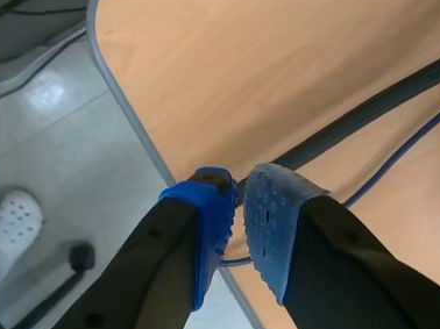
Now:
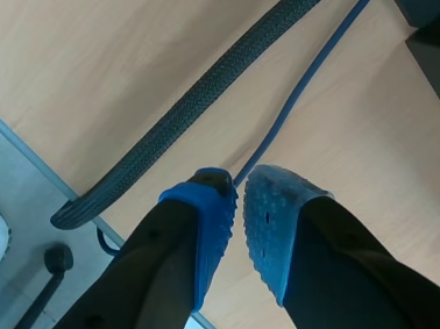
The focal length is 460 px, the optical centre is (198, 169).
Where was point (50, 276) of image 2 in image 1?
[72, 272]
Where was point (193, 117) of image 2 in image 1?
[314, 156]
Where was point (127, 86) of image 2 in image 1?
[257, 118]
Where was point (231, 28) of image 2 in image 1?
[356, 87]
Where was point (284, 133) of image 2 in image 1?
[380, 184]
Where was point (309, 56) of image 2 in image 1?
[417, 123]
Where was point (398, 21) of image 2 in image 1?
out of view
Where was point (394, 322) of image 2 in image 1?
on the gripper
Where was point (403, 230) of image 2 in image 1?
out of view
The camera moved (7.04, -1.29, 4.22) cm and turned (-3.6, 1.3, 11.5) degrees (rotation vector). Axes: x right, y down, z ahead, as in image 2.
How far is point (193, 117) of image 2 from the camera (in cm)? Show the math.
Same point in image 1: (314, 156)
Lens distortion: small
Corrected for the turn = (314, 156) rotated by (3.6, -1.3, -11.5) degrees = (296, 105)
Shift in x = 296 - 193 = 103 px
Pixels from centre = 296 - 198 = 98 px
Depth = (focal length * move right - pixels from centre * move ahead) / shift = (460 * 7.04 - 98 * 4.22) / 103 = (3238.4 - 413.56) / 103 = 2824.84 / 103 = 27.4 cm
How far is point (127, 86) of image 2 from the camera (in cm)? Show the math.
Same point in image 1: (257, 118)
Lens distortion: small
Corrected for the turn = (257, 118) rotated by (3.6, -1.3, -11.5) degrees = (233, 79)
Shift in x = 233 - 127 = 106 px
Pixels from centre = 233 - 198 = 35 px
Depth = (focal length * move right - pixels from centre * move ahead) / shift = (460 * 7.04 - 35 * 4.22) / 106 = (3238.4 - 147.7) / 106 = 3090.7 / 106 = 29.2 cm
